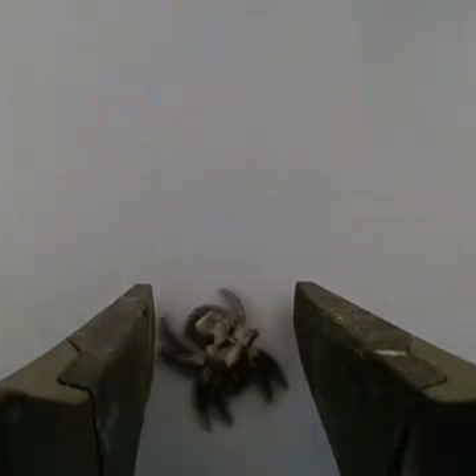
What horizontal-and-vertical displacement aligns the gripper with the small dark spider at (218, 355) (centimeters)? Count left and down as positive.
(0.2, 0.9)
